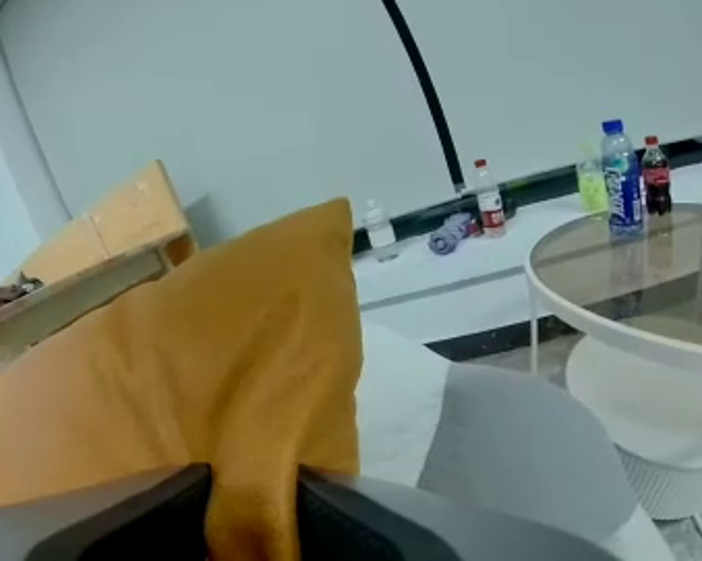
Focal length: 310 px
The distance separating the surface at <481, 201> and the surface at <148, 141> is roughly 1287 mm.
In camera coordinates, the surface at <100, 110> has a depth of 1038 mm.
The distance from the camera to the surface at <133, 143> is 1099 mm.
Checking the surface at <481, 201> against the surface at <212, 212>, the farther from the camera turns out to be the surface at <212, 212>.
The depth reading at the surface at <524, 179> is 1109 mm.
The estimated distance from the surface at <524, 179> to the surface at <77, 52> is 1956 mm.
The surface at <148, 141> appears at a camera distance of 1098 mm.
